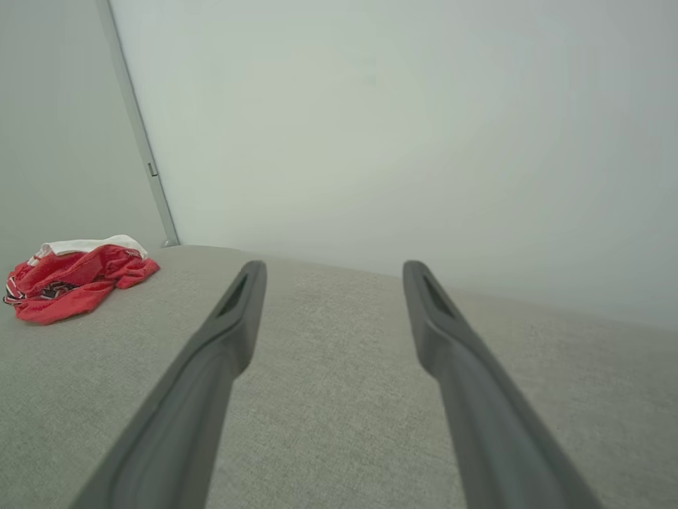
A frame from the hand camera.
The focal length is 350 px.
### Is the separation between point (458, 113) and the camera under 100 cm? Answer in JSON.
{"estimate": true}

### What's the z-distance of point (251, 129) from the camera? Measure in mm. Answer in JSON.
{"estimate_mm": 722}

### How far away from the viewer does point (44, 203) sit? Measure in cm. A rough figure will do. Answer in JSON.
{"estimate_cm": 74}

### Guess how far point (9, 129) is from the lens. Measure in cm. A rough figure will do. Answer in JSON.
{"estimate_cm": 67}

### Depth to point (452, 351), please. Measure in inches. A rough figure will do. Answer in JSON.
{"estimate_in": 3}

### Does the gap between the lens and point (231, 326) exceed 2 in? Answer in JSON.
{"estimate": true}

